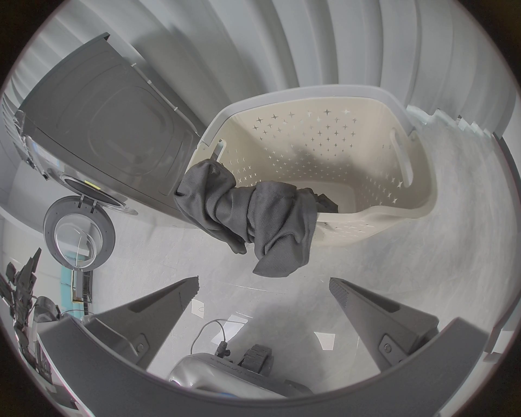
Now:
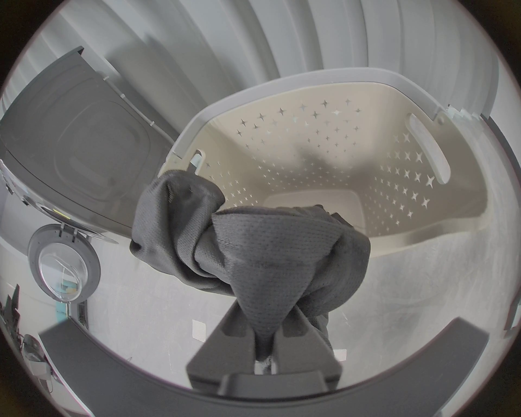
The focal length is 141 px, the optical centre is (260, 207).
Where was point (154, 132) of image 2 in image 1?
[177, 117]
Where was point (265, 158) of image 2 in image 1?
[275, 150]
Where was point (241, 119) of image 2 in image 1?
[258, 117]
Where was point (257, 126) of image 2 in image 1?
[270, 124]
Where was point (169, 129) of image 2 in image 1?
[190, 114]
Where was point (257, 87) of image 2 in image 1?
[274, 93]
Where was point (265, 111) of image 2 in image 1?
[278, 113]
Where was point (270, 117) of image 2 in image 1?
[282, 118]
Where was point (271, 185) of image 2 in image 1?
[278, 173]
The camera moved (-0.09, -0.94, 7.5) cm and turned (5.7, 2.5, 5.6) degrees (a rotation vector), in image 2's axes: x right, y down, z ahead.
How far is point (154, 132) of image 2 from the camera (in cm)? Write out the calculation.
Match in image 1: (177, 117)
Lens distortion: too large to triangulate
Estimated depth ≈ 39.8 cm
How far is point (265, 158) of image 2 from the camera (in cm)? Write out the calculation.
Match in image 1: (275, 150)
Lens distortion: small
Corrected for the turn = (275, 150) rotated by (-5.7, -2.5, -5.6) degrees = (264, 165)
Disparity in y = 165 − 158 = 7 px, too small to triangulate
Estimated depth ≈ 35.4 cm
